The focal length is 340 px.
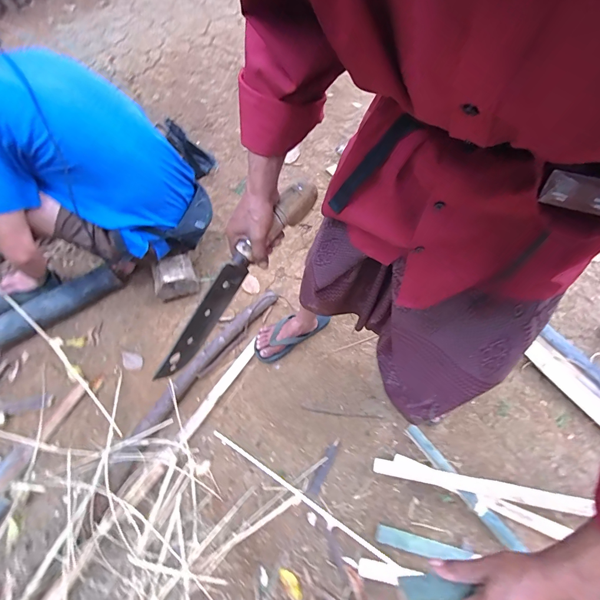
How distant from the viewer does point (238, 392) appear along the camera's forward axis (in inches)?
39.95

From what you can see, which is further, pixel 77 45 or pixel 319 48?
pixel 77 45

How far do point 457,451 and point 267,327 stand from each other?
63.7cm

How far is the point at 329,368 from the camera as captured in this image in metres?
1.060

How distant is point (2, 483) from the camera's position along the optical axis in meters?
0.877

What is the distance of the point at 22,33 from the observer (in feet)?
6.422

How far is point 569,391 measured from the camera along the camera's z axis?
993 millimetres

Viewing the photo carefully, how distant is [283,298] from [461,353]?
0.666 metres

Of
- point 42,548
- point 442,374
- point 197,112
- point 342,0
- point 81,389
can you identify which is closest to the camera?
point 342,0

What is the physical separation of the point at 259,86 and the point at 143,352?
0.933 meters

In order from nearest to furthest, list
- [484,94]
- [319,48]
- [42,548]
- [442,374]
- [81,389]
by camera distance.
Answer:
[484,94], [319,48], [442,374], [42,548], [81,389]

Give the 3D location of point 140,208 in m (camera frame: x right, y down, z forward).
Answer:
(-0.440, -0.253, 0.948)

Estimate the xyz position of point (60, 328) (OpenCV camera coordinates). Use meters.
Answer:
(-0.778, 0.093, 1.116)

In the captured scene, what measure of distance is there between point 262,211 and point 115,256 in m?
0.728

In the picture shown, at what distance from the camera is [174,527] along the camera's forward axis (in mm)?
818

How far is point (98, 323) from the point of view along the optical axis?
3.724ft

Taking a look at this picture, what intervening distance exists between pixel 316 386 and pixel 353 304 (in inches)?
12.07

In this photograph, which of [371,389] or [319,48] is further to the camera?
[371,389]

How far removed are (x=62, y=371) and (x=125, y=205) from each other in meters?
0.557

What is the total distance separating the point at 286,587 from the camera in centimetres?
77.5

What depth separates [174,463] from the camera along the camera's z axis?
35.02 inches

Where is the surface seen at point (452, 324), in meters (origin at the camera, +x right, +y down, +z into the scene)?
(0.272, 0.044, 0.614)

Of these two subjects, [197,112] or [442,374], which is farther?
[197,112]
